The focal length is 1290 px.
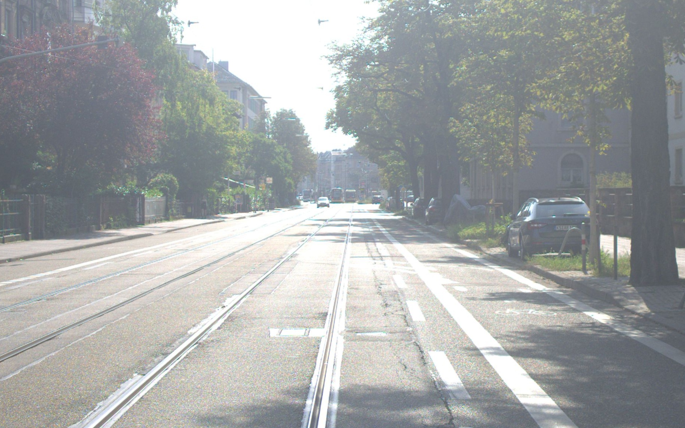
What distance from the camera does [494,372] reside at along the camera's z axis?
12.0 m

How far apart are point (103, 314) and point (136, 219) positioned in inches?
1846

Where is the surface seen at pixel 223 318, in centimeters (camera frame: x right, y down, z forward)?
(-160, 140, 1744)

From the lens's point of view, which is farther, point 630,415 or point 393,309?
point 393,309

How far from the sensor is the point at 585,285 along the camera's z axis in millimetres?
22991

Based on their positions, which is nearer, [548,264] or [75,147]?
[548,264]

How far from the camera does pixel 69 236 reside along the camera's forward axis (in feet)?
162

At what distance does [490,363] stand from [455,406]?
2.58 meters

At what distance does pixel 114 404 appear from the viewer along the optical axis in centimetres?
1001

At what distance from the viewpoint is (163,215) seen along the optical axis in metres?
75.3

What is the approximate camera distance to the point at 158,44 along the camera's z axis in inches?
2912

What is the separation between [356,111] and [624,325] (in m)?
63.5

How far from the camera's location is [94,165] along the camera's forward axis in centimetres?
5438

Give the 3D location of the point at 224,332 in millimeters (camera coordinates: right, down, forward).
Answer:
(-1446, 1431, 15739)

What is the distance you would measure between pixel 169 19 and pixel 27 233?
31.0 m

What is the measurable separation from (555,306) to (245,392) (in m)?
9.83

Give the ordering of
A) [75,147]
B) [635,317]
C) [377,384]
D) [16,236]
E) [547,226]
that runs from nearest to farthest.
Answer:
[377,384]
[635,317]
[547,226]
[16,236]
[75,147]

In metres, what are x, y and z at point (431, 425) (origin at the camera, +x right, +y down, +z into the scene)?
(0.63, 1.49, 9.14)

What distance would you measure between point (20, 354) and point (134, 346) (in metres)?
1.24

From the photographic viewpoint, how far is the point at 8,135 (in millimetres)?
52955

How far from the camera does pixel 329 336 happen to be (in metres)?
15.3

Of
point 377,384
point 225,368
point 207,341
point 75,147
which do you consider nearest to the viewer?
point 377,384

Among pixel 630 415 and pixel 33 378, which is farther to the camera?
pixel 33 378
